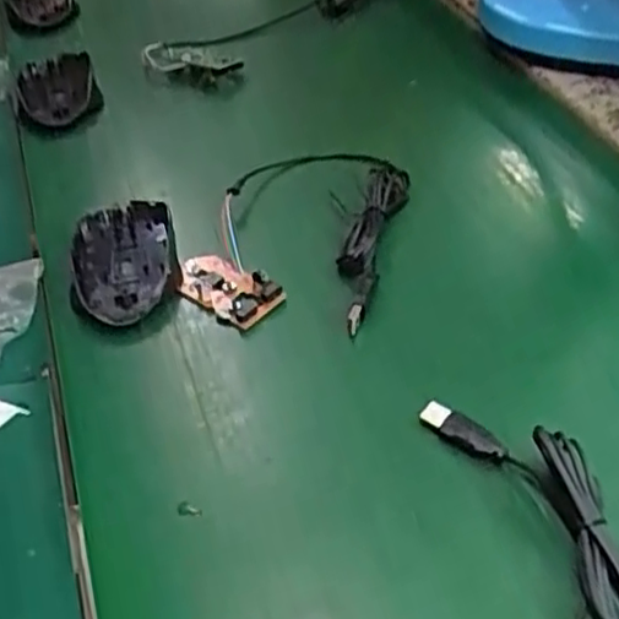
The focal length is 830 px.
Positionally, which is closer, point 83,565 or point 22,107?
point 83,565

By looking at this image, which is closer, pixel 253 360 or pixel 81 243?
pixel 253 360

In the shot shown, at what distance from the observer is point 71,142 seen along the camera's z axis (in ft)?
2.23

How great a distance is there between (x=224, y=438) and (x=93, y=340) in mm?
108

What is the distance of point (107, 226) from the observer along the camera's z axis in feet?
1.78

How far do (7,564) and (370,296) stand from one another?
0.774 ft

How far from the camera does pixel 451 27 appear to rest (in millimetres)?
776

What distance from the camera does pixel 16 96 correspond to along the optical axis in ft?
2.25

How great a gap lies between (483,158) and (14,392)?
18.69 inches

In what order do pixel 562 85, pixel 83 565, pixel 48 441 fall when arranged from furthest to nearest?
1. pixel 562 85
2. pixel 48 441
3. pixel 83 565

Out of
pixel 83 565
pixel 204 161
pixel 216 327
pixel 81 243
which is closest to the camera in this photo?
pixel 83 565

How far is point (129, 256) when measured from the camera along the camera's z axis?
0.52 metres

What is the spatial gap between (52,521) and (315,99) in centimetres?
54.6

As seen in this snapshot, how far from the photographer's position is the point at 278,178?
0.59 meters

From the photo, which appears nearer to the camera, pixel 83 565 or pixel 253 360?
pixel 83 565

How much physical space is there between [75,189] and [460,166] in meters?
0.34

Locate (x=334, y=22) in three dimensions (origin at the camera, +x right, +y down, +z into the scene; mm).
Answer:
(23, -267, 789)

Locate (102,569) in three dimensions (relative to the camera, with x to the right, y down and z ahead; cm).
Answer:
(-10.1, 12.7, 40.1)

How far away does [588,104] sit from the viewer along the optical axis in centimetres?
64.2

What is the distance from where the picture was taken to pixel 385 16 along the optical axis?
0.84 meters

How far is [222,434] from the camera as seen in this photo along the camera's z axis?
41.6 cm

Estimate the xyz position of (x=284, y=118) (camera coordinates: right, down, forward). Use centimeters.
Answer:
(-2.4, -18.4, 80.9)

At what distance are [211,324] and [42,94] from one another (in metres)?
0.34
